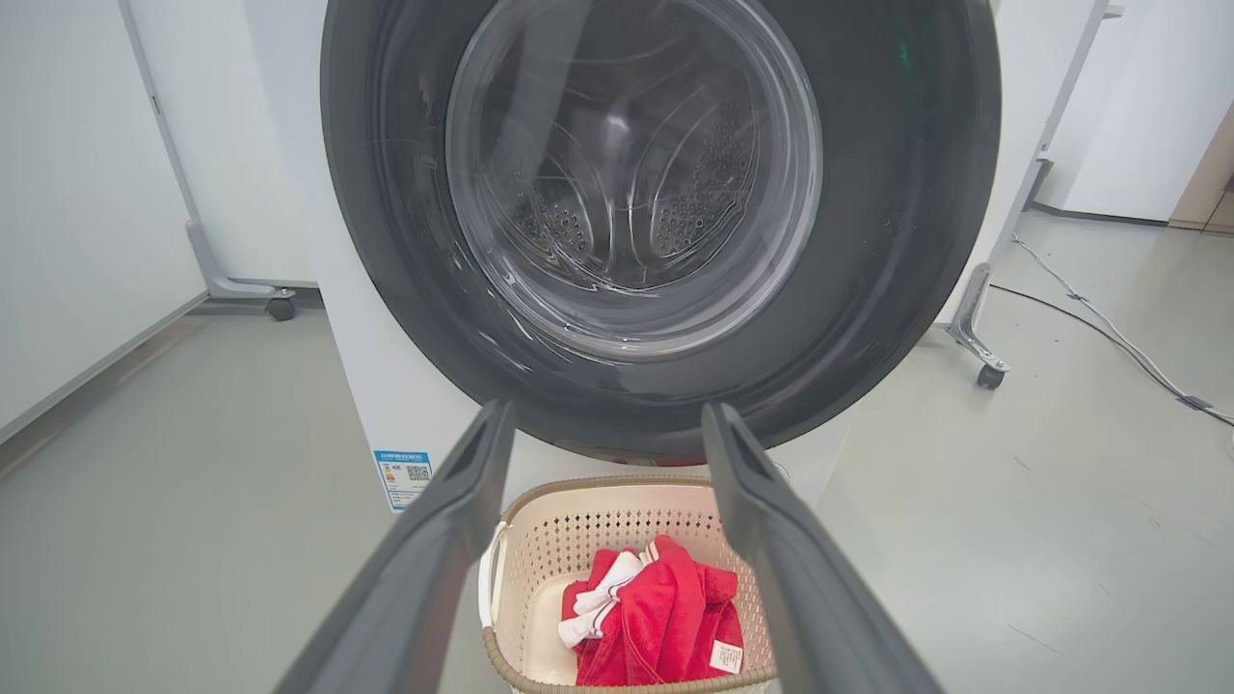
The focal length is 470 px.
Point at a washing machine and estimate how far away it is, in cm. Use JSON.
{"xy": [644, 194], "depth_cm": 45.3}
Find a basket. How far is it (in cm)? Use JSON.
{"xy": [576, 517], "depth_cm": 53.1}
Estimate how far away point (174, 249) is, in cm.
90.3
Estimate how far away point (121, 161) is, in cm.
76.8
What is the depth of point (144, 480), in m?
0.656
